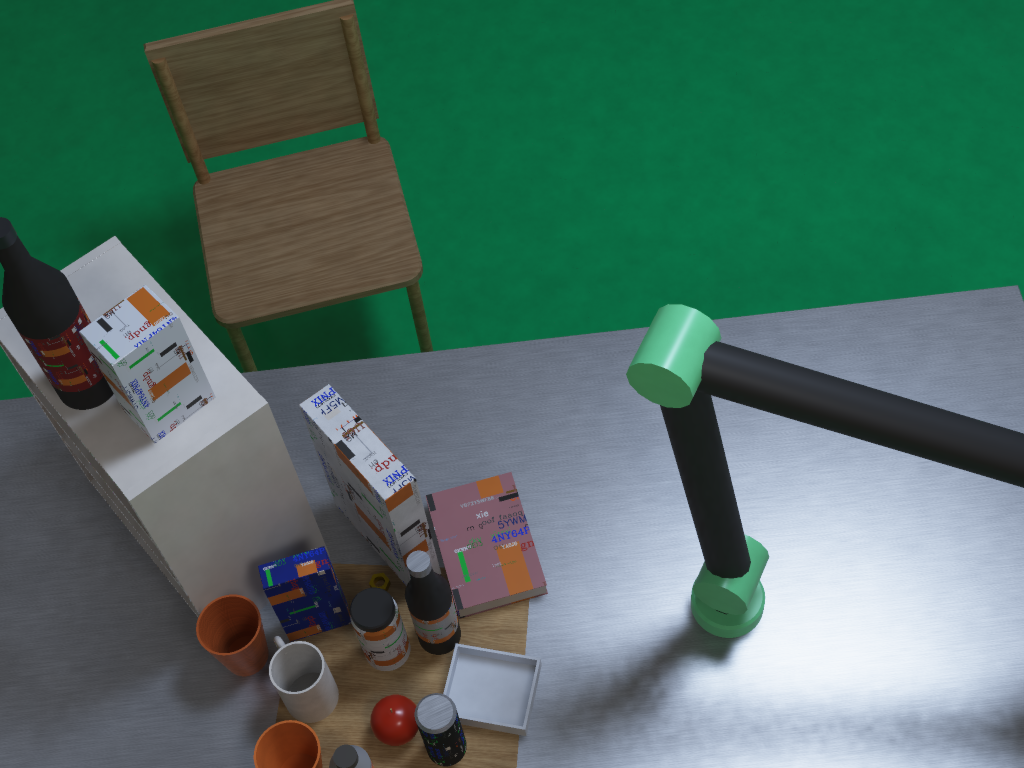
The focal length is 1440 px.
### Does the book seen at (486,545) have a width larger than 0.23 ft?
yep

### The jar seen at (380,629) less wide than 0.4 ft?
yep

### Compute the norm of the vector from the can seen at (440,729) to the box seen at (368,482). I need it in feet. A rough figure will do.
around 1 ft

